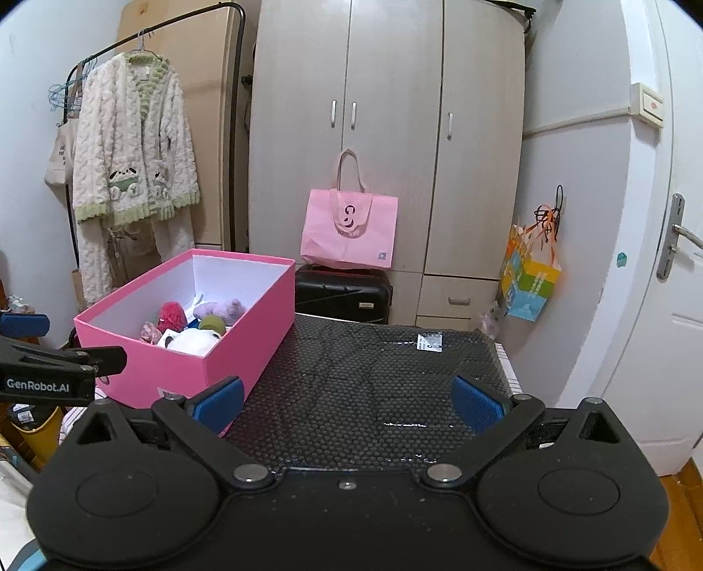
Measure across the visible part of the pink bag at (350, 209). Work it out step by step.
Physical span ≈ 31.1 cm
Edge pixels: (308, 203), (396, 216)
Span in the image = sqrt((396 - 308)^2 + (216 - 203)^2) = 89 px
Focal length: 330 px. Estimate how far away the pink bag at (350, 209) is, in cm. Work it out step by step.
Distance from the camera = focal length * physical span / span in the image = 330 * 31.1 / 89 = 115.3 cm
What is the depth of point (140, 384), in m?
0.299
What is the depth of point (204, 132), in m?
1.163
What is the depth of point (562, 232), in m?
0.812
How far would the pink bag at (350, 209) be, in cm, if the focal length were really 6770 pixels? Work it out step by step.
Distance from the camera = focal length * physical span / span in the image = 6770 * 31.1 / 89 = 2365.7 cm
